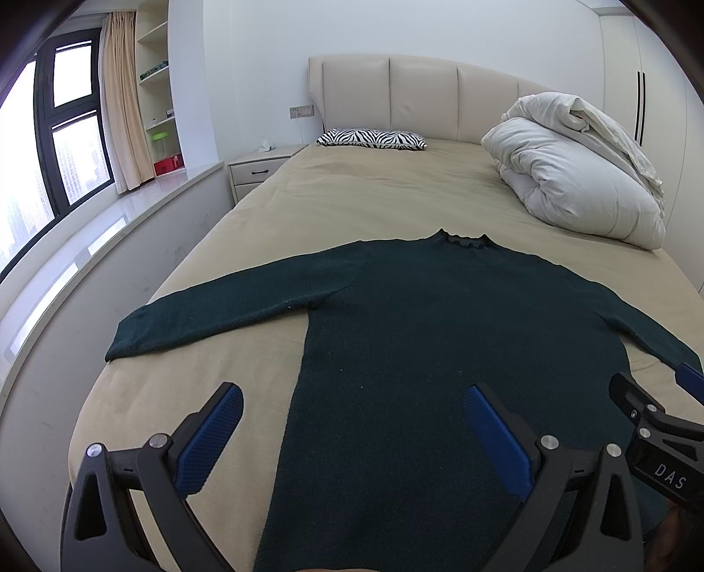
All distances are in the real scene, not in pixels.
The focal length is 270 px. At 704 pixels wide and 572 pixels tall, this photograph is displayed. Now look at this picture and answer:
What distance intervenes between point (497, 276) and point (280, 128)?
1933 millimetres

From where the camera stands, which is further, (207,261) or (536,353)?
(207,261)

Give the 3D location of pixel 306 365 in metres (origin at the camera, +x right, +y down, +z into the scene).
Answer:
(-0.047, 0.064, 0.265)

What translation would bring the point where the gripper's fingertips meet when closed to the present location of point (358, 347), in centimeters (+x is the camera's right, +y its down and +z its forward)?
(0.7, 1.3, 15.1)

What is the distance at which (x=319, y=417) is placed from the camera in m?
0.222

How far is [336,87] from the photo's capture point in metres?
1.325

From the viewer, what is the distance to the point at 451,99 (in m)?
1.233

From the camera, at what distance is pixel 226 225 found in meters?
0.556

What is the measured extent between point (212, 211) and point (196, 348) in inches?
60.64

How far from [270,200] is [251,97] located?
157.4cm

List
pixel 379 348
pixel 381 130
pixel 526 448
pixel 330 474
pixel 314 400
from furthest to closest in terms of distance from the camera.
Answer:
pixel 381 130
pixel 379 348
pixel 314 400
pixel 330 474
pixel 526 448

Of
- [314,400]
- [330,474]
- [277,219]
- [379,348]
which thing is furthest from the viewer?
[277,219]

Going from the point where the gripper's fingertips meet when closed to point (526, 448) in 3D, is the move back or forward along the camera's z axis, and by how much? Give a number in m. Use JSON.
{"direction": "back", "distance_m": 0.068}

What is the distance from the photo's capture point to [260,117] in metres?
1.577

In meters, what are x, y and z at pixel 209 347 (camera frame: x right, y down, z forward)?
(-0.172, 0.055, 0.289)

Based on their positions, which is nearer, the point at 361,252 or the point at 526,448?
the point at 526,448

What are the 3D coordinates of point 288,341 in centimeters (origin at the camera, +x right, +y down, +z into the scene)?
(-7.3, 4.4, 29.9)

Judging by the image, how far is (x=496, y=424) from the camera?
0.080 metres

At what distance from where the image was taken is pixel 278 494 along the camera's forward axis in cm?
16.7

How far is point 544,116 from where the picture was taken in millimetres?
492

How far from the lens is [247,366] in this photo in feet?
0.893

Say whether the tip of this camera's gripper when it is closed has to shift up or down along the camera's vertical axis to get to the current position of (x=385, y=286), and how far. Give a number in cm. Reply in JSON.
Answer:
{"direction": "up", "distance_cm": 5.5}

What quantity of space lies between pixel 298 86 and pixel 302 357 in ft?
6.527

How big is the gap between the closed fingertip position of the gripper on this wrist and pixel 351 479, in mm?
117

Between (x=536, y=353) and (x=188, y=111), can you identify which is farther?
(x=188, y=111)

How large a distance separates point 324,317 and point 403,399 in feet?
0.440

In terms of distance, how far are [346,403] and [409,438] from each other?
0.065 m
